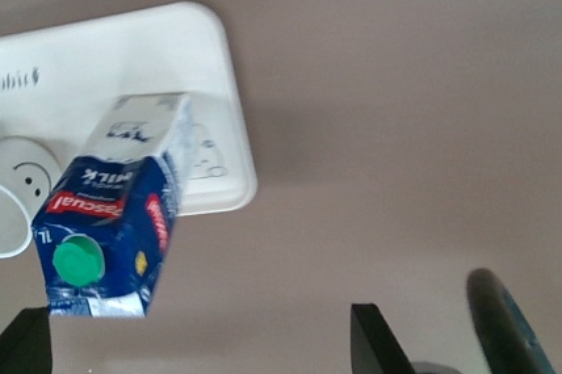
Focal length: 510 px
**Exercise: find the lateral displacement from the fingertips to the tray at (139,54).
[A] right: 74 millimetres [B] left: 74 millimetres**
[B] left: 74 millimetres

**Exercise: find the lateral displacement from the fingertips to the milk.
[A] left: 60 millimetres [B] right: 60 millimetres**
[A] left: 60 millimetres

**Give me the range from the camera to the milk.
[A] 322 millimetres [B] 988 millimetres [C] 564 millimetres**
[A] 322 millimetres

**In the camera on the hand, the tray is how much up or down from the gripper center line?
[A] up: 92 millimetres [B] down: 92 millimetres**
[A] up: 92 millimetres

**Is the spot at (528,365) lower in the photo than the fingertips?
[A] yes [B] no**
[A] yes

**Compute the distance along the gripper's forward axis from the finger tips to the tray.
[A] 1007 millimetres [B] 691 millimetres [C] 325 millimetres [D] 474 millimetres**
[C] 325 millimetres

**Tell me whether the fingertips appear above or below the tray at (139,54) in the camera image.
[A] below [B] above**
[A] below

